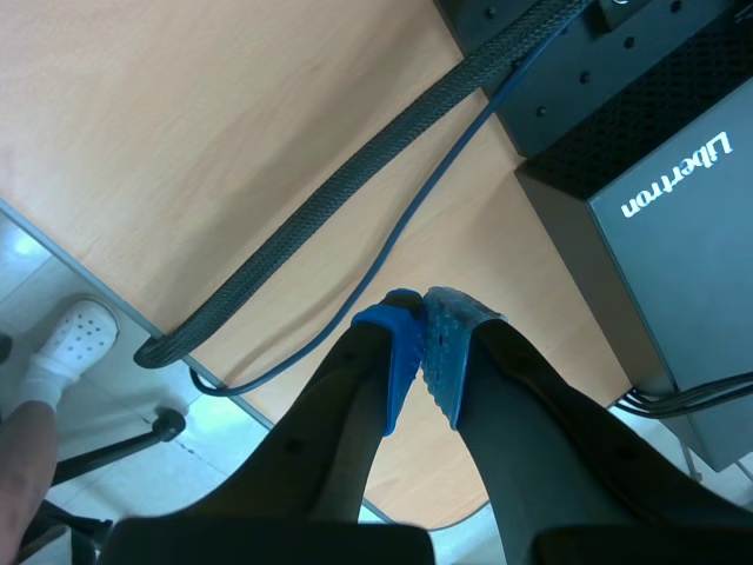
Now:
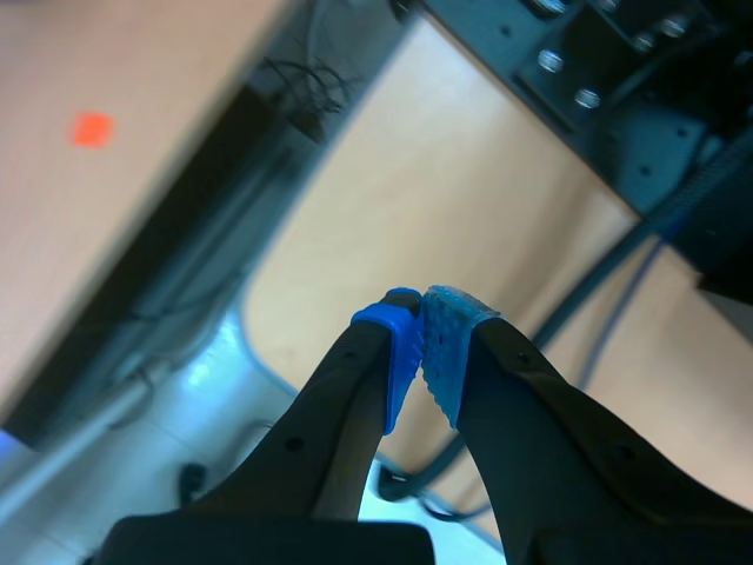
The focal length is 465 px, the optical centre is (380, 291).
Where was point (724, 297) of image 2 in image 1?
[537, 182]
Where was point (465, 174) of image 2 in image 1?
out of view
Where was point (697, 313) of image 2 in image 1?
[512, 203]
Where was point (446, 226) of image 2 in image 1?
[239, 25]
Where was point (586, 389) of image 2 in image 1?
[385, 266]
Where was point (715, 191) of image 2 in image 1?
[556, 61]
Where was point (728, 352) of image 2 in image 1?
[533, 251]
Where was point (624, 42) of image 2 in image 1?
out of view
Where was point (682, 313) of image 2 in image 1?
[498, 200]
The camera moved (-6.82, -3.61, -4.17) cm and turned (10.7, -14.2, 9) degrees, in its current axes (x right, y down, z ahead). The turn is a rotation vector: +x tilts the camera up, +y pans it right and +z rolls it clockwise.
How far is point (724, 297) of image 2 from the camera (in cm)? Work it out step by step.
Match in image 1: (537, 182)
Lens distortion: small
Corrected for the turn = (537, 182) rotated by (-10.7, 14.2, -9) degrees = (657, 229)
Shift in y = 229 − 297 = -68 px
Pixels from centre = 229 − 291 = -62 px
Depth = (focal length × move down − pixels from centre × move ahead) / shift = (465 × (-3.61) − (-62) × (-4.17)) / (-68) = (-1678.65 − 258.54) / (-68) = -1937.19 / (-68) = 28.5 cm
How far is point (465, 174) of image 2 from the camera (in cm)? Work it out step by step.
Match in image 1: out of view, so can't triangulate
Estimated depth ≈ 29.4 cm
